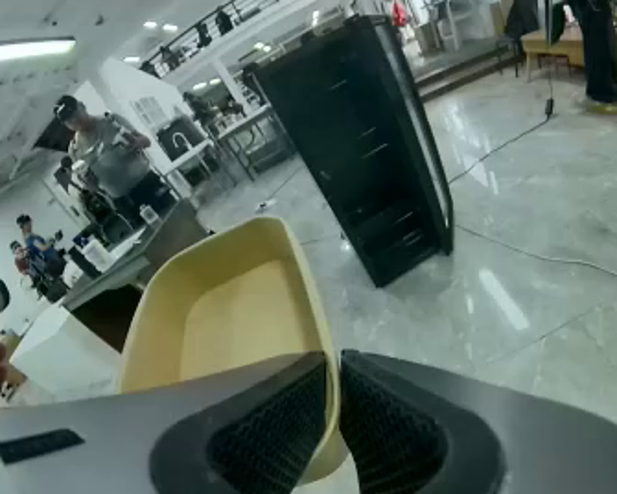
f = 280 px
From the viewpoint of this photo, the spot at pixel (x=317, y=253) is 5.9 feet away.
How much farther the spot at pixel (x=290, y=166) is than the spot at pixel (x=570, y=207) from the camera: 8.3 feet.
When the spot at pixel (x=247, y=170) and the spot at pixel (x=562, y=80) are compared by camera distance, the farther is the spot at pixel (x=247, y=170).
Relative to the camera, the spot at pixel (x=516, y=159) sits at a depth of 4.6 feet.
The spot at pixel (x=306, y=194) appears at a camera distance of 8.5 feet.
